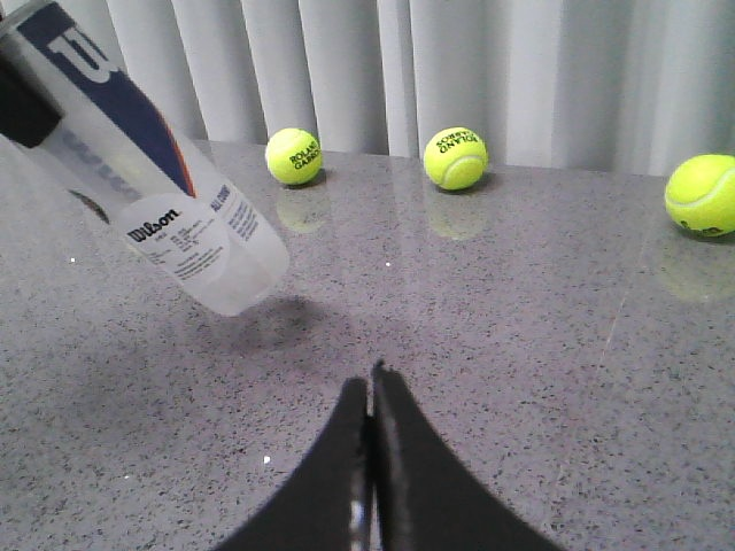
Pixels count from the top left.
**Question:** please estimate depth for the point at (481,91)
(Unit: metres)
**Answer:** approximately 0.680 metres

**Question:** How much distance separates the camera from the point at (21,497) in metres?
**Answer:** approximately 0.321 metres

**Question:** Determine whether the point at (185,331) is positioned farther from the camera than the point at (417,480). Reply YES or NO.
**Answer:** YES

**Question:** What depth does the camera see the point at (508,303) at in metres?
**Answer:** approximately 0.428 metres

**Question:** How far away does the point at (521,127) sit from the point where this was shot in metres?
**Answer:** approximately 0.661 metres

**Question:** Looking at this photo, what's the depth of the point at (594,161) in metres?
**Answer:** approximately 0.648 metres

